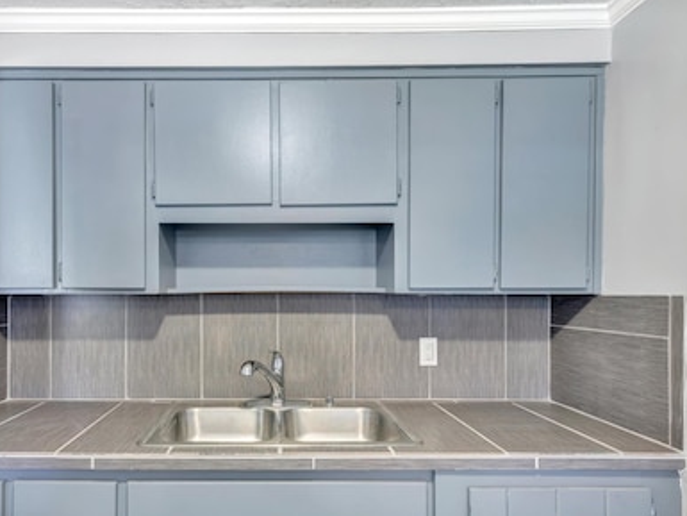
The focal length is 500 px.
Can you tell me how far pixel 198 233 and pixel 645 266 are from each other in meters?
1.55

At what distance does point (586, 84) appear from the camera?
6.38 ft

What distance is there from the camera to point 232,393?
2011 millimetres

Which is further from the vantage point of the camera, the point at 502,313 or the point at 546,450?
the point at 502,313

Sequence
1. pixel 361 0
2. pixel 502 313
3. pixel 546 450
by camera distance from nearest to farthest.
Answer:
1. pixel 546 450
2. pixel 361 0
3. pixel 502 313

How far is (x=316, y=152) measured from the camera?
5.94 ft

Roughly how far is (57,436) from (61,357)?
23.4 inches

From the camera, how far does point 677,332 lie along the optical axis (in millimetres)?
1590

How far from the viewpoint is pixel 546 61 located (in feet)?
6.26

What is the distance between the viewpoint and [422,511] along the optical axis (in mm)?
1433

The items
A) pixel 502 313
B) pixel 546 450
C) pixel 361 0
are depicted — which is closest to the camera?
pixel 546 450

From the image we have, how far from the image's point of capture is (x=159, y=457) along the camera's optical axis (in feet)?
4.32

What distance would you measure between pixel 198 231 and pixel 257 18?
2.62ft

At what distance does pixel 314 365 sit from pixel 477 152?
101cm

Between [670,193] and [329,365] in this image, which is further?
[329,365]

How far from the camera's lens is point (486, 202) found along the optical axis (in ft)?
6.19

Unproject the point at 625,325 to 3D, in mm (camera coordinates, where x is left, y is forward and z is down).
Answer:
(-901, 1794, 231)

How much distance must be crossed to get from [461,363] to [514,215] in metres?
0.65

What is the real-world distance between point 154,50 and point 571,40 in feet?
4.72

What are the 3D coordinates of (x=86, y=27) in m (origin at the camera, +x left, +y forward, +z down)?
(0.90, 1.70, -0.80)

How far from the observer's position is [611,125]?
6.29 ft

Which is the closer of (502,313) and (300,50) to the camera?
(300,50)

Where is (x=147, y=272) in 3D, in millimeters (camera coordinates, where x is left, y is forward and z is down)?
(704, 1717, 53)
